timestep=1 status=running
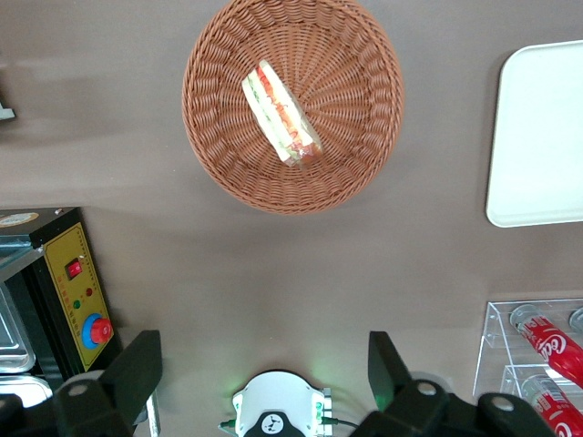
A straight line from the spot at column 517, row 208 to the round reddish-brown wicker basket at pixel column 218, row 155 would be 481 millimetres long.
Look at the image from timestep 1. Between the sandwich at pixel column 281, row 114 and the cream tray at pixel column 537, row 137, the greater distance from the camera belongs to the cream tray.
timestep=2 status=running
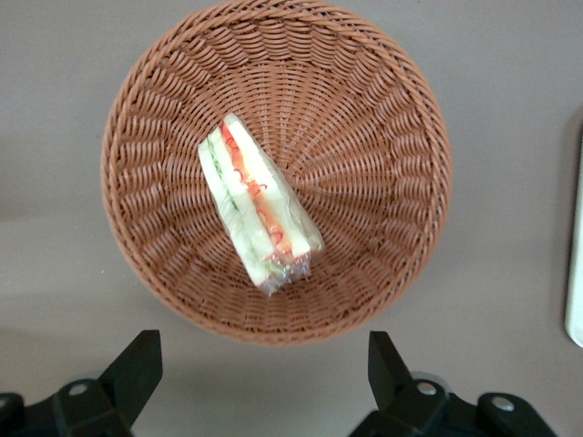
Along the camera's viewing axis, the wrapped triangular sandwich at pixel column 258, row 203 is 255 millimetres out.
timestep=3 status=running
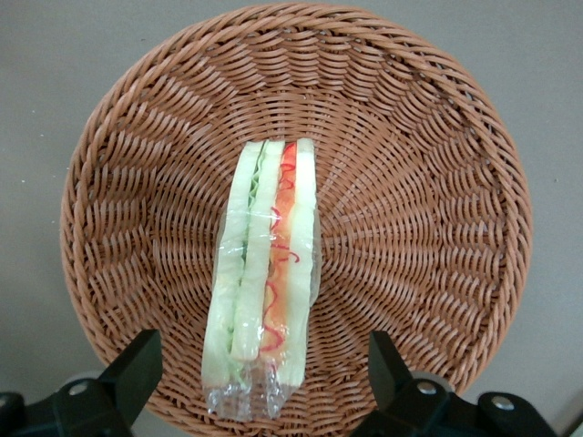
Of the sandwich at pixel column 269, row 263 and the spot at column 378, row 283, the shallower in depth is the sandwich at pixel column 269, row 263.
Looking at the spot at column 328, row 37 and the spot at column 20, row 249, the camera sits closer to the spot at column 328, row 37.
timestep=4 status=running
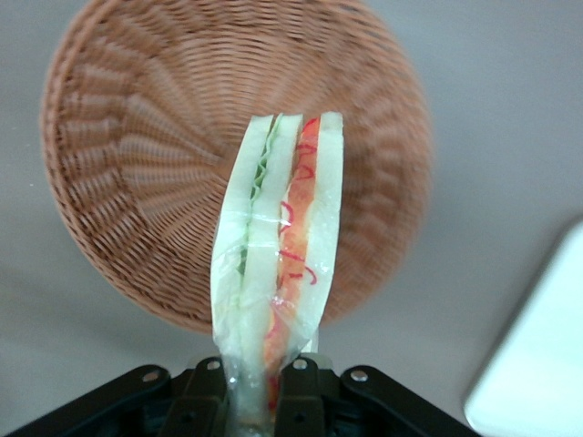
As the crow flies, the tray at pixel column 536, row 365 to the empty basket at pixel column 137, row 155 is 446 millimetres.
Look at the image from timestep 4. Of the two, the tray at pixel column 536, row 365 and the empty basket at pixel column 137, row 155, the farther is the tray.
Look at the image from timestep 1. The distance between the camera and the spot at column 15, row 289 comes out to 488 millimetres.
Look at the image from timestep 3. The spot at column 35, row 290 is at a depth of 282 millimetres.
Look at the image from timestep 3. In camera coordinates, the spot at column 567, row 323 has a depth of 289 millimetres.
